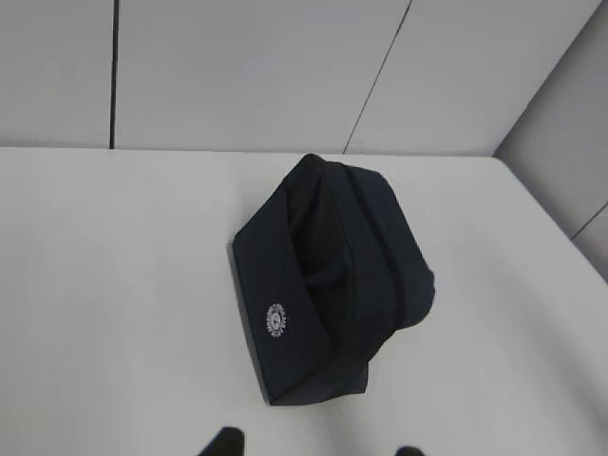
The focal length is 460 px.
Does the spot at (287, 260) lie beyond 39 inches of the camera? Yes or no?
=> no
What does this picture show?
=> It shows a folded black or very dark navy fabric item, perhaps a pouch or bag, lying on a white surface in front of pale panels.
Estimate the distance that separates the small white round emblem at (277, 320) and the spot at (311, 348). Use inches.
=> 1.9 inches
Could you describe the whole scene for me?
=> A dark, soft-looking fabric item with a small round white emblem sits on a plain white surface, partly folded with an opening showing. Pale panels with dark seams stand behind it and to the right. Two blurry dark tips, probably the gripper's, poke in at the bottom edge.
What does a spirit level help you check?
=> It shows whether a surface is perfectly horizontal or vertical.
